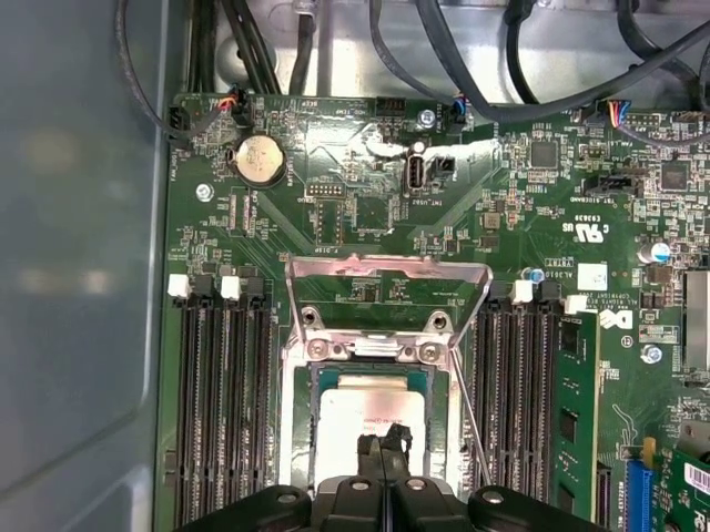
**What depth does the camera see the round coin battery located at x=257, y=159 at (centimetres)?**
18.4

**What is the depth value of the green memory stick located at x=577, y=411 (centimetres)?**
16.7

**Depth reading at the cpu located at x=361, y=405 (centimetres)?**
18.0

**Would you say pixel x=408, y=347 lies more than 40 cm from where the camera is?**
No

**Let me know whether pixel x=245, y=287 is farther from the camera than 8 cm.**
Yes

